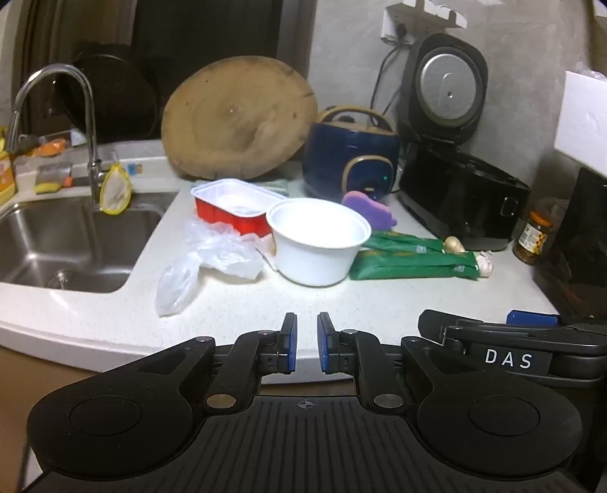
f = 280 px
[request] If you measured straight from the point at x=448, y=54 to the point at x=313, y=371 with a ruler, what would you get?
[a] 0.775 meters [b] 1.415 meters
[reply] a
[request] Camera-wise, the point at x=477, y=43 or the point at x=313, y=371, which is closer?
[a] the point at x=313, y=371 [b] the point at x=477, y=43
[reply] a
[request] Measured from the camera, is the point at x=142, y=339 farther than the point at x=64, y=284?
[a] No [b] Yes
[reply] a
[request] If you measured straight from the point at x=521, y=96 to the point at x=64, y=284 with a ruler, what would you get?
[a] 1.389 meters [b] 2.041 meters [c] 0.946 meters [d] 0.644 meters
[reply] a
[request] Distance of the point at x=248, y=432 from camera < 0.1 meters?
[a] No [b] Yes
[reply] b
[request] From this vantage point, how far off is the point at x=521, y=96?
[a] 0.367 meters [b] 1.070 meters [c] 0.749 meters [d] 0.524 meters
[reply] d
